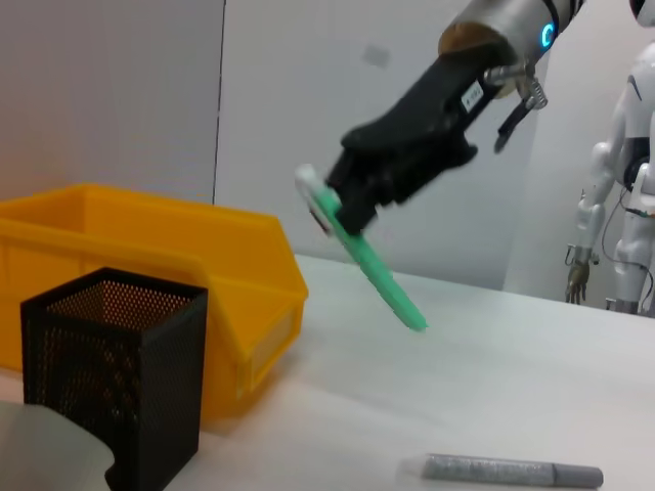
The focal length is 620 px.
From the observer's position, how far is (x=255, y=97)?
814mm

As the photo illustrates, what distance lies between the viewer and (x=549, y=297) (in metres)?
2.622

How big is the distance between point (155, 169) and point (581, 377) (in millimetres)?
484

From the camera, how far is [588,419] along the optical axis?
0.498 m

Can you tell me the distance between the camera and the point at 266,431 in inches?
17.06

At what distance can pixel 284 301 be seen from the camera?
0.517 meters

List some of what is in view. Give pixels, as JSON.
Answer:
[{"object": "pen", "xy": [381, 274]}]

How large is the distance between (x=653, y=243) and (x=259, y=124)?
53.19 inches

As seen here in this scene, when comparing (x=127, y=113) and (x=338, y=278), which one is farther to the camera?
(x=338, y=278)

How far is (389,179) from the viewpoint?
1.272ft

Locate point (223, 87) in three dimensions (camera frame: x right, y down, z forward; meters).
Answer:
(-0.126, -0.210, 0.815)

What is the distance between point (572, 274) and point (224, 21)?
194.4 centimetres

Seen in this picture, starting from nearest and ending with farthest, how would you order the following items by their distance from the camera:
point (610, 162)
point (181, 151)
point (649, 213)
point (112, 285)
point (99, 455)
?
1. point (99, 455)
2. point (112, 285)
3. point (181, 151)
4. point (649, 213)
5. point (610, 162)

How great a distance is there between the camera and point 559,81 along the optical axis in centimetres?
245.5

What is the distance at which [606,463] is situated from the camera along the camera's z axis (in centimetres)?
44.0

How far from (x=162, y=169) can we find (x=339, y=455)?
0.419 metres

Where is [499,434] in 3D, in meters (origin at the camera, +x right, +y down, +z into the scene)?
(0.132, 0.137, 0.462)

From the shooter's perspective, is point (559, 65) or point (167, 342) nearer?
point (167, 342)
